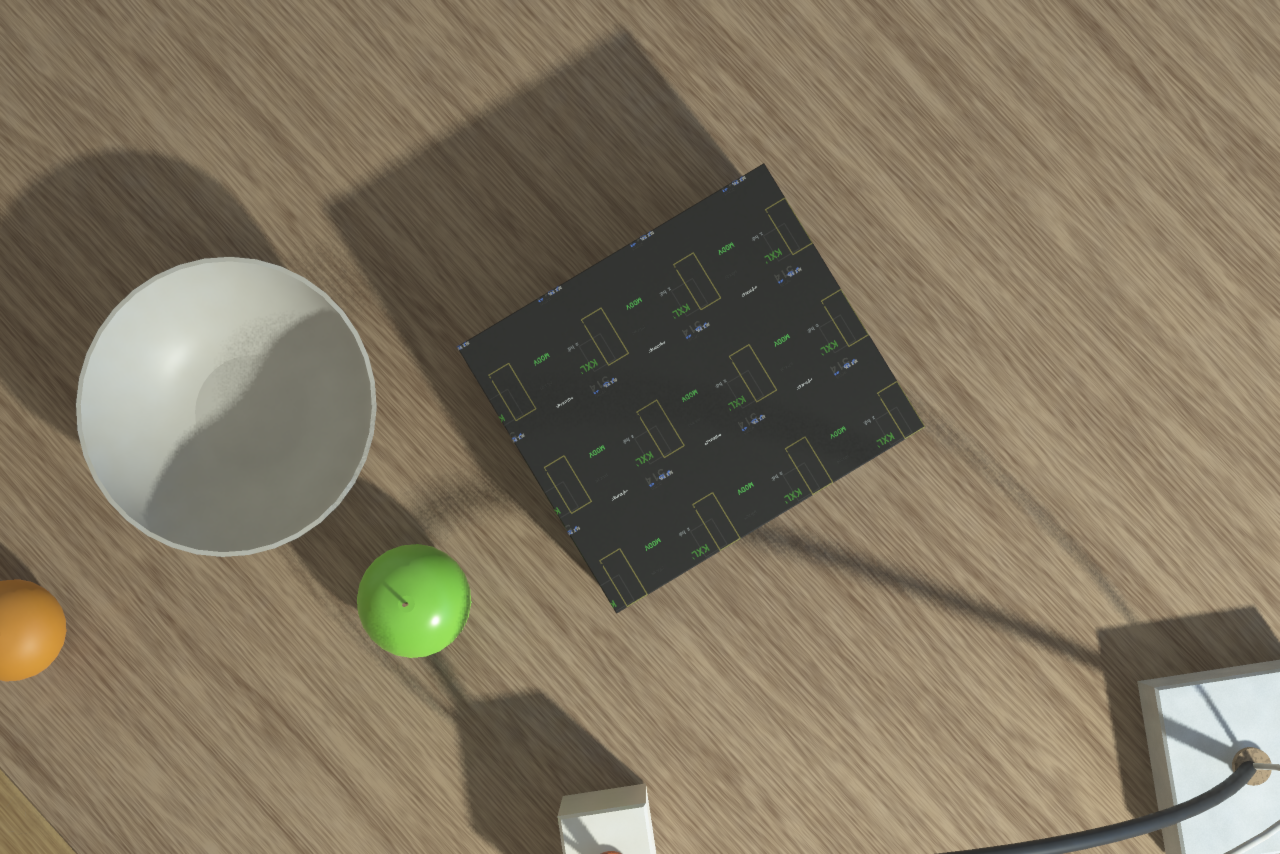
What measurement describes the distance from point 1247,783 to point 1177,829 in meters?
0.054

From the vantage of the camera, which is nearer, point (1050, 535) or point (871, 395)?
point (871, 395)

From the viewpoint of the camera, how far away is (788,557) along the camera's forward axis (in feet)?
3.482

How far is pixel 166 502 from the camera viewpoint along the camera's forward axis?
1.030 m

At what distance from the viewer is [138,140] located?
1075mm

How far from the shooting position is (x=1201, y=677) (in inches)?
40.61

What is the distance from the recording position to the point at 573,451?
97.5 cm

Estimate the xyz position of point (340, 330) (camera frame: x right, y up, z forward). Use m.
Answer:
(-0.198, 0.064, 1.024)

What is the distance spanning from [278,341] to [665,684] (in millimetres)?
354

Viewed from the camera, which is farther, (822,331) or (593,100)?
(593,100)

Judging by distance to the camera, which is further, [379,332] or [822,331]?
[379,332]

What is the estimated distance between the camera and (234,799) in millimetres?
1054

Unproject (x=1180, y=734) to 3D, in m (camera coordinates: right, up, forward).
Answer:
(0.355, -0.202, 1.017)

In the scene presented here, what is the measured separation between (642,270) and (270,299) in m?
0.257

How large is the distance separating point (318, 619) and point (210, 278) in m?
0.241

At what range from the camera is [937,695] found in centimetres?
105.7

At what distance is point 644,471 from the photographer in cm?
97.4
